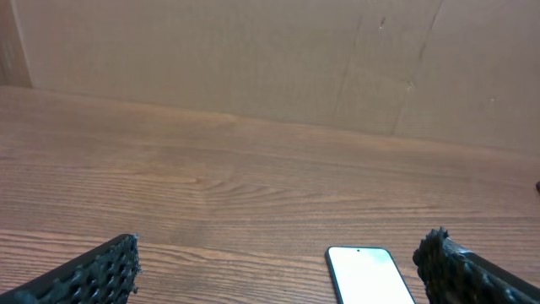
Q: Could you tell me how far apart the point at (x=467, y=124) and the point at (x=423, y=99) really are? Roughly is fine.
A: 13 cm
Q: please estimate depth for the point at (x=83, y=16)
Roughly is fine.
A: 53 cm
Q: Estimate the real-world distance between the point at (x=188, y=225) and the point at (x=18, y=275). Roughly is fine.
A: 15 cm
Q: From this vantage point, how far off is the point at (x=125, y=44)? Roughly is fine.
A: 55 cm
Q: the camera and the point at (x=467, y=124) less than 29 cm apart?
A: no
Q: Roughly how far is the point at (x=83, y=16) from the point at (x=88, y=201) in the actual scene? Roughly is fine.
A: 41 cm
